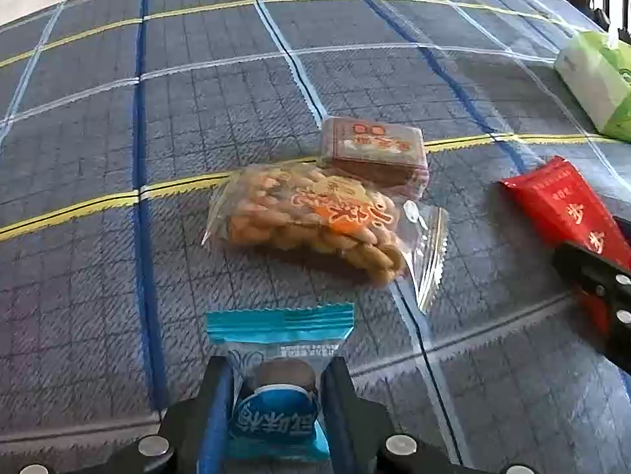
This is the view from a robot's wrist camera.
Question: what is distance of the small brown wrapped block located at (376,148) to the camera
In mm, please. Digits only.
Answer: 175

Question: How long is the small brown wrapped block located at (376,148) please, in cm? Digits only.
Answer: 5.0

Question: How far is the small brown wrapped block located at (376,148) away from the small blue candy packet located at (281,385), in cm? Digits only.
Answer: 11.9

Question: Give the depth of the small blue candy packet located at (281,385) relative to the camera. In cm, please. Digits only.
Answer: 10.4

